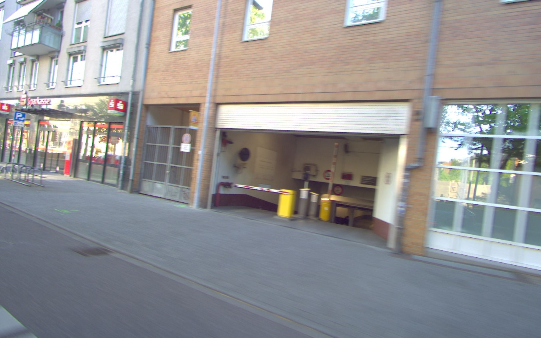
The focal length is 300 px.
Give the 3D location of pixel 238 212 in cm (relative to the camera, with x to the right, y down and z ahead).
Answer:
(-119, 160, 1137)

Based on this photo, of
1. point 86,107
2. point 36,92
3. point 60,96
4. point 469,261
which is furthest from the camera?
point 36,92

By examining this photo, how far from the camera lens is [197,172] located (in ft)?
38.3

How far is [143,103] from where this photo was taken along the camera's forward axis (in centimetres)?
1369

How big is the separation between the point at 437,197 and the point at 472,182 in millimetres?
848

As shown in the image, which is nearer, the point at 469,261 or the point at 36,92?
the point at 469,261

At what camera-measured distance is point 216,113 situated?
1155cm

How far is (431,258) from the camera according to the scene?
7.26m

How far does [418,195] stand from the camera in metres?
7.59

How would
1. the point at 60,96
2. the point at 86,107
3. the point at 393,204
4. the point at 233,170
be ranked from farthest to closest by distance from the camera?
1. the point at 60,96
2. the point at 86,107
3. the point at 233,170
4. the point at 393,204

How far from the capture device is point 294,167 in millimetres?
18236

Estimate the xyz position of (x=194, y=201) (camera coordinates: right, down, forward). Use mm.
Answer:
(-2939, 1200, 11641)

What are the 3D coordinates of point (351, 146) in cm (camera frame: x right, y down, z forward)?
(451, -121, 1650)

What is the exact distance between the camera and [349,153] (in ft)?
54.2

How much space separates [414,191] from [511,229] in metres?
2.21

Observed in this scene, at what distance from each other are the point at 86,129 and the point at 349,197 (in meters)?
16.8

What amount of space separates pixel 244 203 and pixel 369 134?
736 cm

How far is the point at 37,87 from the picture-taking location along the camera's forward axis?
1923 cm

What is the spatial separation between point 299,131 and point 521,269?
6.62 m

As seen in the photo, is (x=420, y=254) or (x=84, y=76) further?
(x=84, y=76)

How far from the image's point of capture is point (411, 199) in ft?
25.1

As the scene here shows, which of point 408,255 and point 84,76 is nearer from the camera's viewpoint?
point 408,255

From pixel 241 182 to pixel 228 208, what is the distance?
1.97 metres
